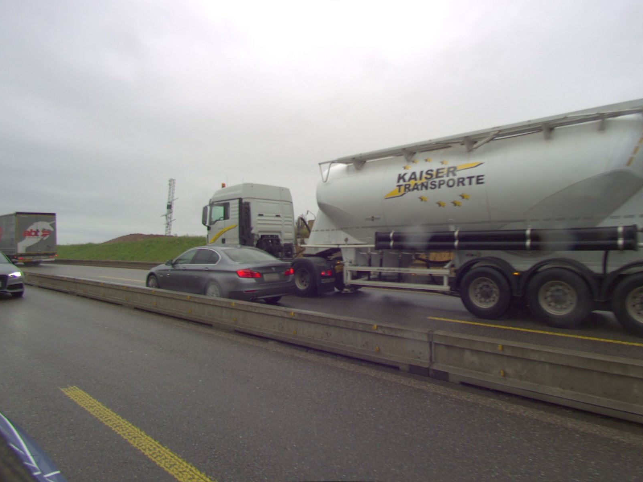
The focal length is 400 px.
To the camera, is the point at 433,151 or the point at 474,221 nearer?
the point at 474,221

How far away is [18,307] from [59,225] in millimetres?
25087

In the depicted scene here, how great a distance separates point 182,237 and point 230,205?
3155 centimetres

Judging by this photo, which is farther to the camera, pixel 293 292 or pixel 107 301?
pixel 107 301

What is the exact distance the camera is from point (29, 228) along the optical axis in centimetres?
3016

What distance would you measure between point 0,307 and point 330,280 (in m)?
8.38

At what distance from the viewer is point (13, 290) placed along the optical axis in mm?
12546

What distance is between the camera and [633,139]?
244 inches

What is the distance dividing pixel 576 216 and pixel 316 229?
831cm

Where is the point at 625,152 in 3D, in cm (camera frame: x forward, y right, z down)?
(626, 489, -138)

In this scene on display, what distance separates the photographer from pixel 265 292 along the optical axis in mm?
7843

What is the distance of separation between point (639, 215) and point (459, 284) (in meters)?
4.25

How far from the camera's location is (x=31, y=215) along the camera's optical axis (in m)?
30.3

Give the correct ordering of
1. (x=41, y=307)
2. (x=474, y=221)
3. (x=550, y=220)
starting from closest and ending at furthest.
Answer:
1. (x=550, y=220)
2. (x=474, y=221)
3. (x=41, y=307)

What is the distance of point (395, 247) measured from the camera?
941 cm

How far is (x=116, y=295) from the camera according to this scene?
10443mm

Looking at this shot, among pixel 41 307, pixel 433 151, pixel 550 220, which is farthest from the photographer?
pixel 41 307

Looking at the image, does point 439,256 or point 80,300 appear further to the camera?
point 80,300

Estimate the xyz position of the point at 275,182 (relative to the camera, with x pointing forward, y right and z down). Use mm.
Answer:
(12499, -1397, -1748)

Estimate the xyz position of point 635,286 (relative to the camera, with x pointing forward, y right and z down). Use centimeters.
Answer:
(625, 504, 71)

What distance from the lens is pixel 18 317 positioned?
8843mm

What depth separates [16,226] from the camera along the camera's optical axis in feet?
102

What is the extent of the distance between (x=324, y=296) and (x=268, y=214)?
5.47 metres
